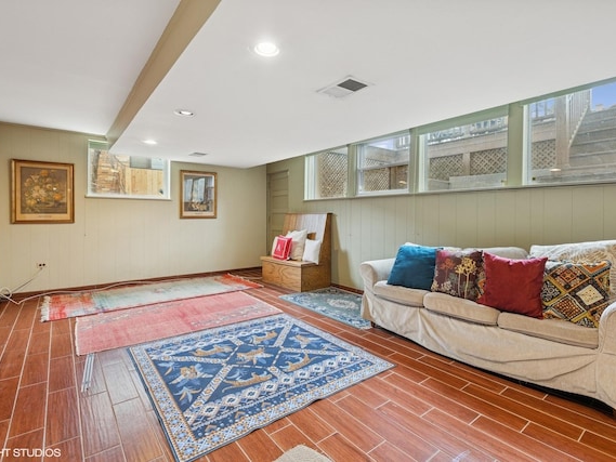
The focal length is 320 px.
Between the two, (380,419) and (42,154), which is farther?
(42,154)

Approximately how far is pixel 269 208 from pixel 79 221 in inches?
131

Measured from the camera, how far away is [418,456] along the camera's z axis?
1.54m

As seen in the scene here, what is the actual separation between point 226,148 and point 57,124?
2.29m

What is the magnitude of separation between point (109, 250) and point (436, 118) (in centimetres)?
517

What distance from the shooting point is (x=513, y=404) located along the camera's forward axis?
77.1 inches

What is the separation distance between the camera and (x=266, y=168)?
6952mm

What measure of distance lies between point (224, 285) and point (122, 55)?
358cm

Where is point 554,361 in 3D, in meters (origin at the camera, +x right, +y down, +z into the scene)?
(1.60, 0.85, 2.00)

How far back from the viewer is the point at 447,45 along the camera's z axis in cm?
185

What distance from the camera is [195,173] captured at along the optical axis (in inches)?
239

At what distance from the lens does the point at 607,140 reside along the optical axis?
8.51ft

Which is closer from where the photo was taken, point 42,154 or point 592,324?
point 592,324

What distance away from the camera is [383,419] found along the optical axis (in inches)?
71.9

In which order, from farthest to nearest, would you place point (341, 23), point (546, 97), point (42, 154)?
point (42, 154) > point (546, 97) > point (341, 23)

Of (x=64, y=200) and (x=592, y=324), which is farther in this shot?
(x=64, y=200)

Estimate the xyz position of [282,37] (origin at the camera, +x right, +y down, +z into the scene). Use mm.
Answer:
(-144, -1090, 1794)

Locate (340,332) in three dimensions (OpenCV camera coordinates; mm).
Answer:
(325, 1009, 3139)

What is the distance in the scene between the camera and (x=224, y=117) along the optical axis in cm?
328

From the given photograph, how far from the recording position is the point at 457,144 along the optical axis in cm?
361

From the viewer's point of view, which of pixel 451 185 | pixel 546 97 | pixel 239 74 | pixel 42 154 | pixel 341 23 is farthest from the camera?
pixel 42 154

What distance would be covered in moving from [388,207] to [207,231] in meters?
3.66

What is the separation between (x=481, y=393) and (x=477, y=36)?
86.9 inches
